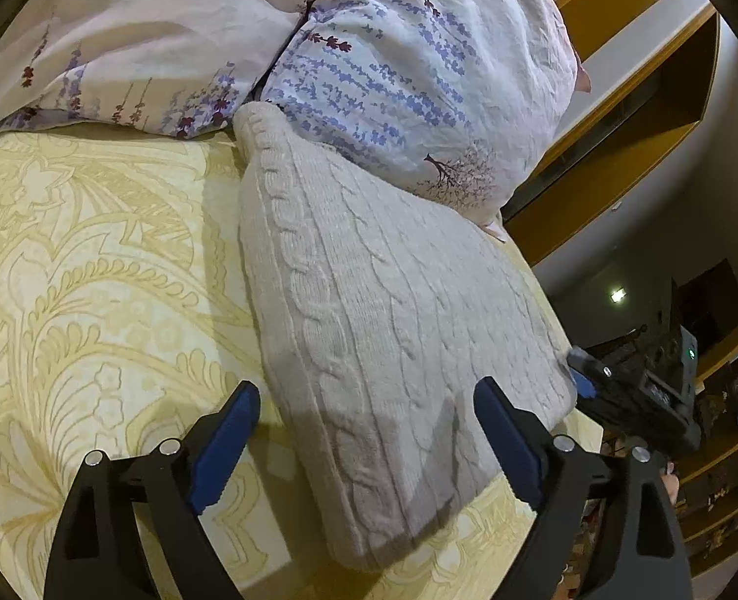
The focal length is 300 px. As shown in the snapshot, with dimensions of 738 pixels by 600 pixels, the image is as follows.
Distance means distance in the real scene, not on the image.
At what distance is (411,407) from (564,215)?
181.3 centimetres

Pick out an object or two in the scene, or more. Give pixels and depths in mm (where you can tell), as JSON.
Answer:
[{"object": "flowered pillow", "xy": [418, 79], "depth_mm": 197}, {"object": "yellow bedspread", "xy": [98, 286]}, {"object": "folded sweater", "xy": [378, 315], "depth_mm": 119}]

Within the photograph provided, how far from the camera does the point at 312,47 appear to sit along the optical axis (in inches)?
6.41

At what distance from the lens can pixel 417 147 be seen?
0.817ft

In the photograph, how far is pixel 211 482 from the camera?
6.4 cm

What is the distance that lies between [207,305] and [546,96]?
41.4 cm

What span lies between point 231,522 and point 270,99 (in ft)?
0.83

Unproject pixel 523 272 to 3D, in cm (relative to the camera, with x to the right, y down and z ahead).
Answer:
(28.6, -5.2, 50.8)

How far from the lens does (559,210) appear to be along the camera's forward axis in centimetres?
145.6

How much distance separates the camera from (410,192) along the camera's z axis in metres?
0.31

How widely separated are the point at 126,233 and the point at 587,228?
195.5 centimetres

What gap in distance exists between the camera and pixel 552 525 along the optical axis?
0.04 meters

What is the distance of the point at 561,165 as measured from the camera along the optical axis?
138.2 cm

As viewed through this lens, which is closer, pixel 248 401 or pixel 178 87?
pixel 248 401

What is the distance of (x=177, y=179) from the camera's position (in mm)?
143

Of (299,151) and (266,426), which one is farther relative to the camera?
(299,151)

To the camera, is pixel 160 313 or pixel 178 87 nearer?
pixel 160 313

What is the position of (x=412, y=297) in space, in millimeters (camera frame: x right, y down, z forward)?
(20, -1, 138)
